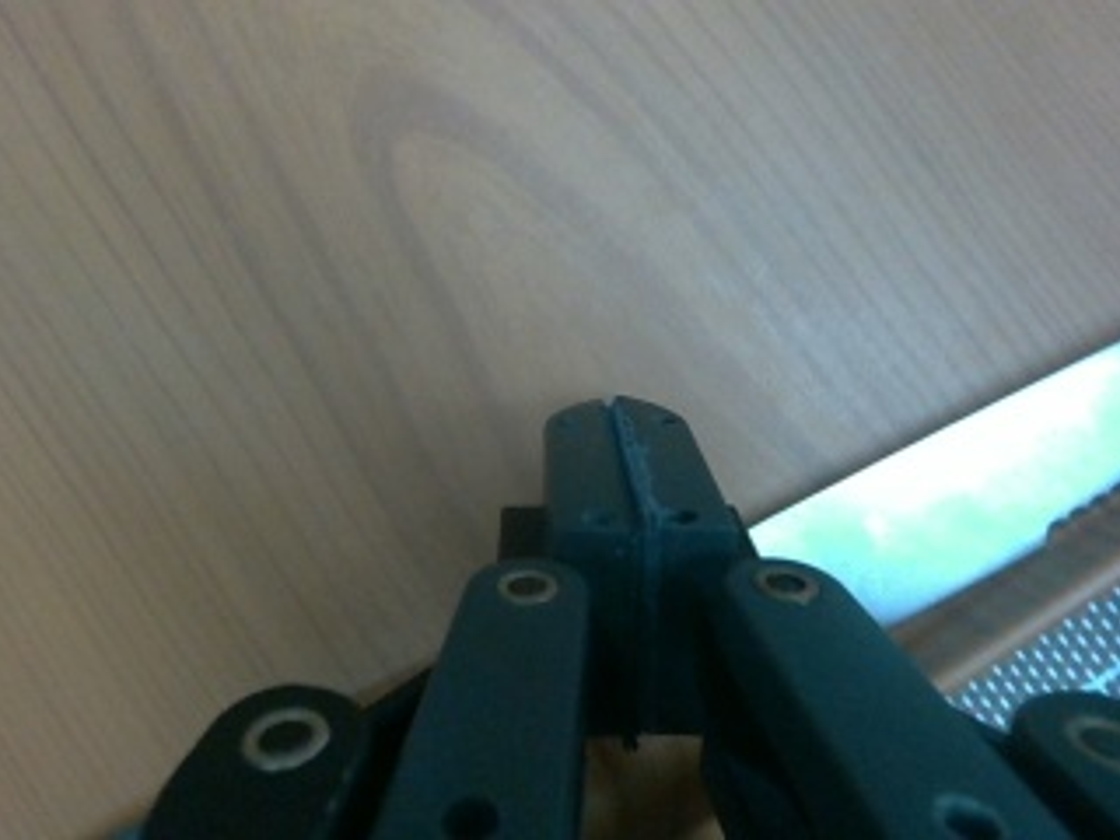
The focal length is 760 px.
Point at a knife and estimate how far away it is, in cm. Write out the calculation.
Pixel: (950, 509)
Opposite edges: (1011, 394), (1069, 510)
Apparent size = √((1069 − 1011)² + (510 − 394)²) = 130 px
Real size ≈ 1.7 cm
Depth = focal length × real size / apparent size = 760 × 1.7 / 130 = 9.9 cm
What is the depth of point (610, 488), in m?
0.082
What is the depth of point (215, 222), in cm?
12.4
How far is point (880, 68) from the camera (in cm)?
11.1
